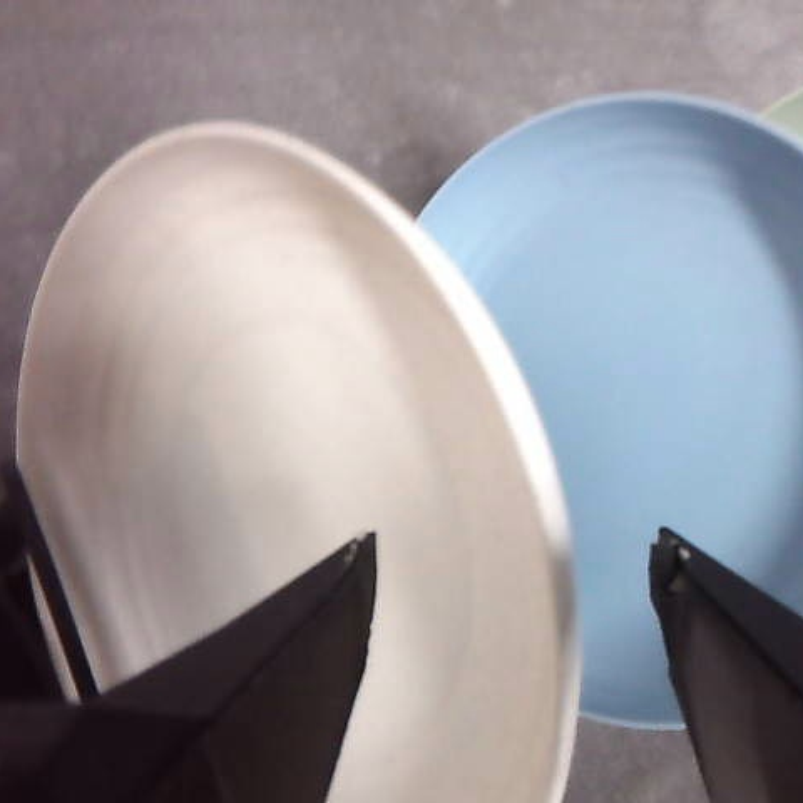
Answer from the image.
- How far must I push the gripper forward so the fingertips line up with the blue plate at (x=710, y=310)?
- The blue plate at (x=710, y=310): 134 millimeters.
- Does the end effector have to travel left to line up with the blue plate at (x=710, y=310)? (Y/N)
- N
